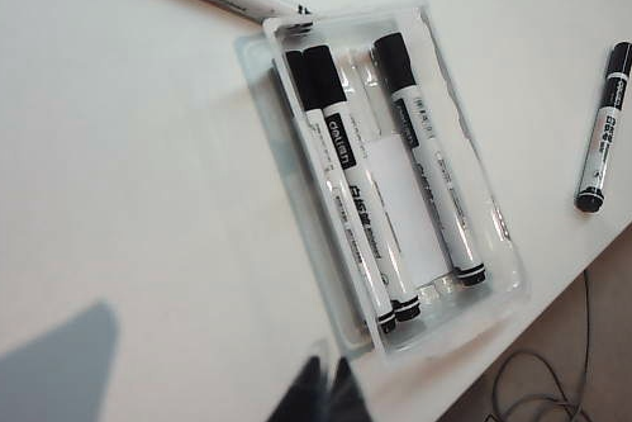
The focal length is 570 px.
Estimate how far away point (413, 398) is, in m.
0.29
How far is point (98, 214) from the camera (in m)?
0.23
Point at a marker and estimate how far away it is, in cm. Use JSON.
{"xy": [431, 165], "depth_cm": 30.8}
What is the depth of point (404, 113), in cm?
31.0
